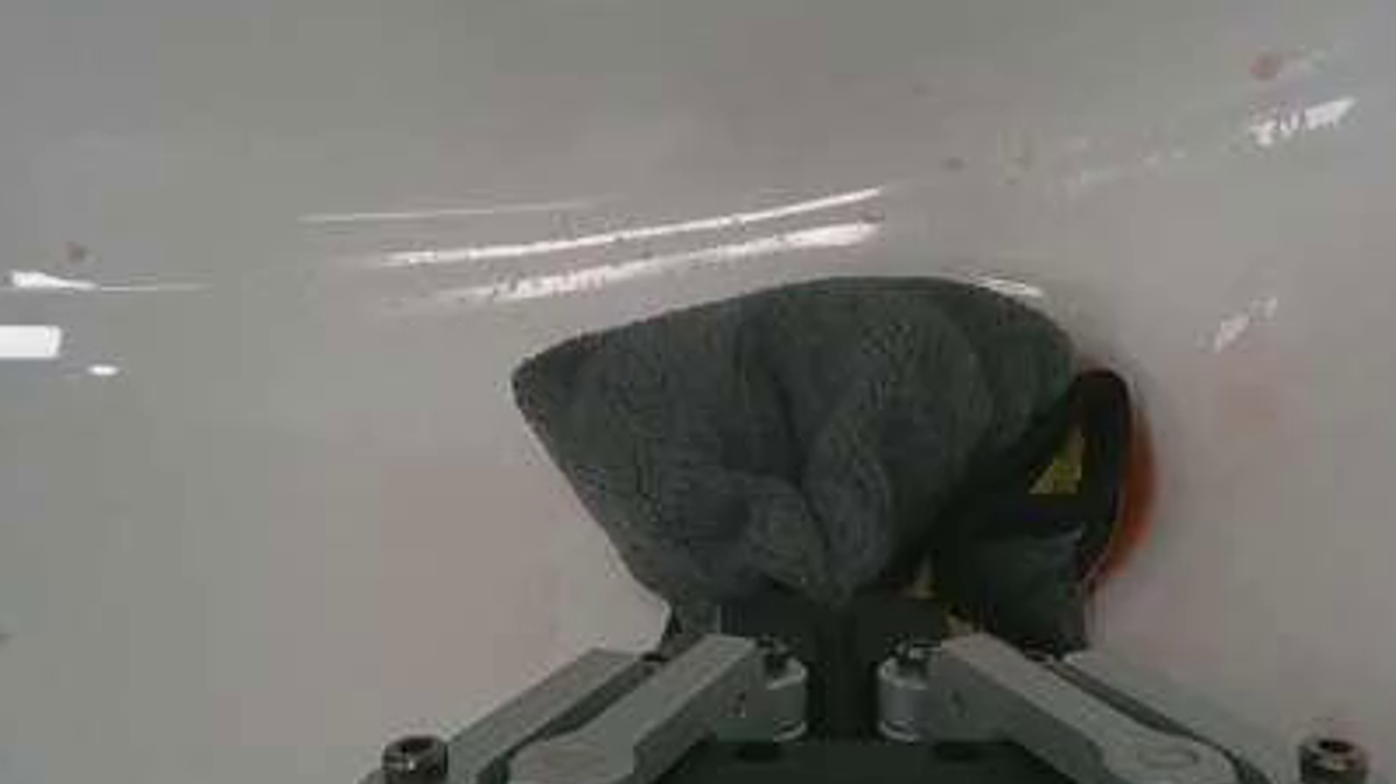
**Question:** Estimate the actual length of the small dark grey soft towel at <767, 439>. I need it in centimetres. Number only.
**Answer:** 8.0

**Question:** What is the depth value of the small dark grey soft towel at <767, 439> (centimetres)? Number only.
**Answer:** 20.4

